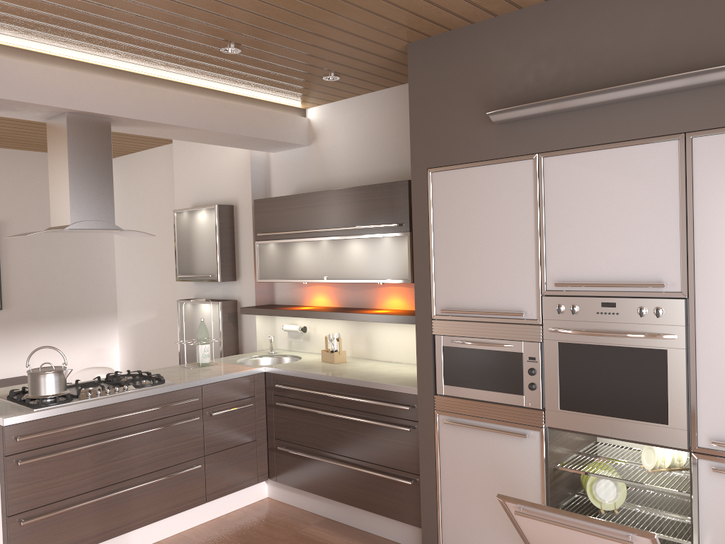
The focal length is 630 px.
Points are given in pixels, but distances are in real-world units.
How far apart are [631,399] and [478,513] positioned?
989mm

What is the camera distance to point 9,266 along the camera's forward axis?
18.9 ft

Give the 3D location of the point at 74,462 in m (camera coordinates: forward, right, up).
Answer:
(3.20, -1.47, -0.97)

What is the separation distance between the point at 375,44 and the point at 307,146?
1.46 metres

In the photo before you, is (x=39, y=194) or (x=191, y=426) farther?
(x=39, y=194)

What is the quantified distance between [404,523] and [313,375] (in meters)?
1.00

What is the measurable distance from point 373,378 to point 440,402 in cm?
56

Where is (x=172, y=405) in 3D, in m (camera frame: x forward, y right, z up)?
(3.59, -1.09, -0.76)

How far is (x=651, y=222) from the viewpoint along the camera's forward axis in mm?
2498

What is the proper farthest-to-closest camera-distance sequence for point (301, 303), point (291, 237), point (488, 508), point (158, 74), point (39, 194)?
point (39, 194), point (301, 303), point (291, 237), point (158, 74), point (488, 508)

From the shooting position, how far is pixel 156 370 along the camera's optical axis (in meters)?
4.13

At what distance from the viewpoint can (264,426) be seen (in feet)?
13.6

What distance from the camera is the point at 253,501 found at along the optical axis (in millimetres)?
4171

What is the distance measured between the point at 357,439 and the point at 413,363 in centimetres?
66

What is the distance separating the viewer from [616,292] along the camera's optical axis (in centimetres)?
259

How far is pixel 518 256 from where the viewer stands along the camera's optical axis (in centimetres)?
288

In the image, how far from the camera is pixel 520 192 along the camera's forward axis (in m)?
2.86

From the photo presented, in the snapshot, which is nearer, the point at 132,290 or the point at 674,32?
the point at 674,32

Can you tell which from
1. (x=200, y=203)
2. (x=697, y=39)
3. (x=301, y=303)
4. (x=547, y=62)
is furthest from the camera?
(x=200, y=203)

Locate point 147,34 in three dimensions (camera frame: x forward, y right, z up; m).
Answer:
(2.98, -1.02, 1.13)

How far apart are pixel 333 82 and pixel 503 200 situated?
1546mm

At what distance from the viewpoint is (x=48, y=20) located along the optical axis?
277 cm

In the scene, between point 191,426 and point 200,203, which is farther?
point 200,203
